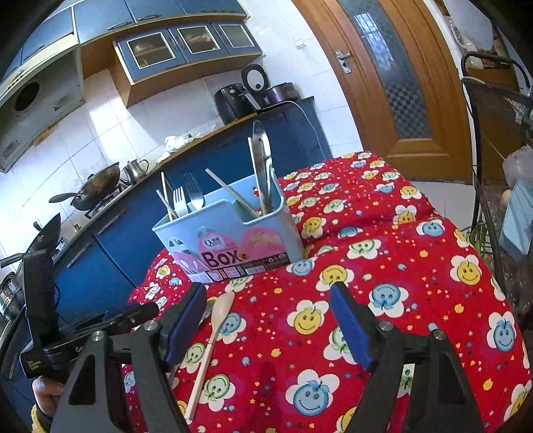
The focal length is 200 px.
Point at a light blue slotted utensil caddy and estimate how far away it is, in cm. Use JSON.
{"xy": [217, 242], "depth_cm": 25.0}
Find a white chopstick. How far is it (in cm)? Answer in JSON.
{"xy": [243, 202], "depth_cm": 28.0}
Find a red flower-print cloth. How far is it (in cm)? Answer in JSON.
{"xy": [283, 370], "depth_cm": 13.9}
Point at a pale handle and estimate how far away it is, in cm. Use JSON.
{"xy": [199, 384], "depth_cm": 14.6}
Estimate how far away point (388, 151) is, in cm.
119.7
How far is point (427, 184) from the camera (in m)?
1.100
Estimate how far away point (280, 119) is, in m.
1.141
